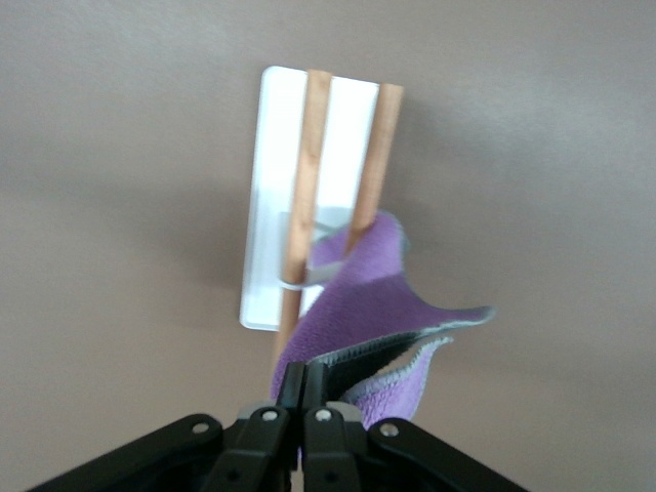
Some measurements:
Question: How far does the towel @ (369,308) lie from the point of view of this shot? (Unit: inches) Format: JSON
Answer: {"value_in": 8.1}

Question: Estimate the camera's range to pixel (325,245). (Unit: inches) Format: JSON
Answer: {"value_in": 13.7}

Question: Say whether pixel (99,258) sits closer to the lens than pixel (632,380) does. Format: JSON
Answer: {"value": true}

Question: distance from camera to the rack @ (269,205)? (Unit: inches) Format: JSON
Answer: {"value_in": 13.8}

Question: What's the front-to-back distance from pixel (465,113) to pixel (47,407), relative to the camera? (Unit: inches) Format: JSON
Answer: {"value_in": 3.3}

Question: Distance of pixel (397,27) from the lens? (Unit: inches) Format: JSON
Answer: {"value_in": 12.1}

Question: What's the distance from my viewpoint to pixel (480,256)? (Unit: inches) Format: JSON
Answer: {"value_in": 15.6}

